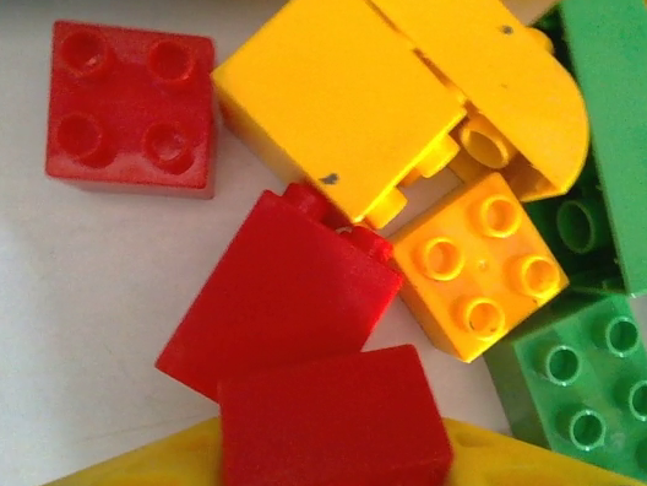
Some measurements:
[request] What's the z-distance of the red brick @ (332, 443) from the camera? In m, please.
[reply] It's about 0.067 meters away.
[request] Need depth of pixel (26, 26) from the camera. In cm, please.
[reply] Maybe 11.4 centimeters.
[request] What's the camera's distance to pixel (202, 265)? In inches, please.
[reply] I'd estimate 4.6 inches.
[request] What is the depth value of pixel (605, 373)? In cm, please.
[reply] Pixel (605, 373) sits about 11.0 centimeters away.
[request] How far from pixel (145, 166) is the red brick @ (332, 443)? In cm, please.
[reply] 6.6 centimeters or so.
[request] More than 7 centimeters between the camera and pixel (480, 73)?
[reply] yes
